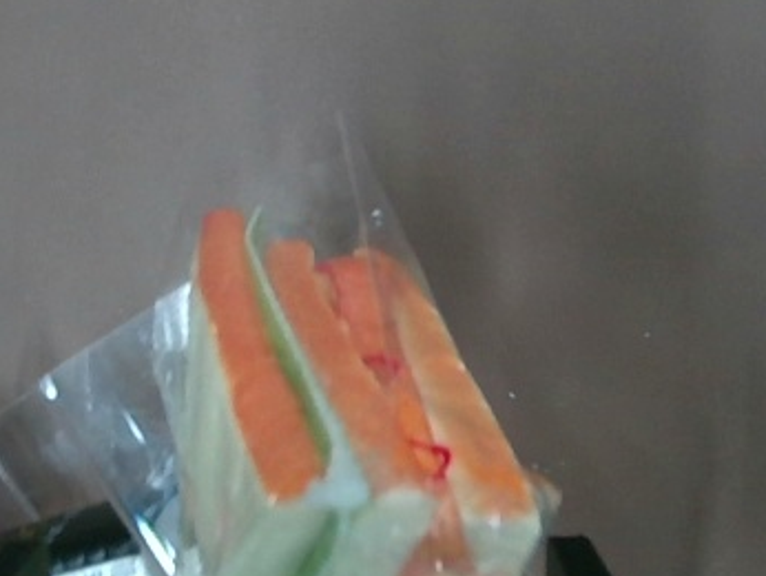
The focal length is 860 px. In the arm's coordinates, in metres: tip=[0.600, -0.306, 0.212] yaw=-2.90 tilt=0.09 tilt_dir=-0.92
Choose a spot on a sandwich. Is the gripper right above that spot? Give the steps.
Sandwich: pixel (328, 475)
Going straight down, the gripper lands at: (305, 546)
Gap right in the image ≈ 0.008 m
Gap up in the image ≈ 0.023 m
Image right, in the arm's axes = (cos(yaw), sin(yaw)) = (cos(-2.90), sin(-2.90)) = (-0.971, -0.239)
Image up, in the arm's axes = (-sin(yaw), cos(yaw)) = (0.239, -0.971)
Move = gap right × image right + gap up × image up = 0.008 × (-0.971, -0.239) + 0.023 × (0.239, -0.971) = (-0.002, -0.024) m
Target = tip + move = (0.600, -0.306) + (-0.002, -0.024) = (0.598, -0.330) m
Distance to move = √((-0.002)² + (-0.024)²) = 0.024 m
Lined up (within 0.02 m)? 0.024 ≥ 0.02, so no
